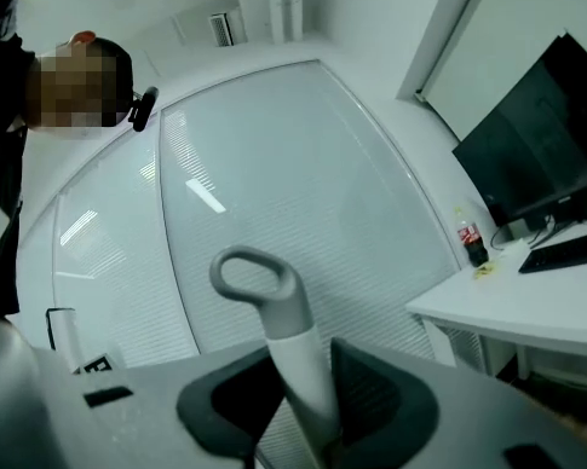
**Question:** Compared with the surface at 396,126, is the surface at 154,330 farther from the camera?
[a] No [b] Yes
**Answer:** [a]

**Question:** Of the surface at 276,145 and the surface at 468,308, which one is farther from the camera?
[a] the surface at 276,145 [b] the surface at 468,308
**Answer:** [a]

**Question:** quick q: the surface at 455,293 under 10 inches from the cam?
[a] No [b] Yes
**Answer:** [a]

**Question:** What distance separates the surface at 255,128 from the camera?
[a] 19.4 inches [b] 34.7 inches
**Answer:** [b]

**Question:** Give me the depth of the surface at 292,152.
[a] 12.8 inches [b] 32.4 inches [c] 20.4 inches [d] 51.6 inches
**Answer:** [b]

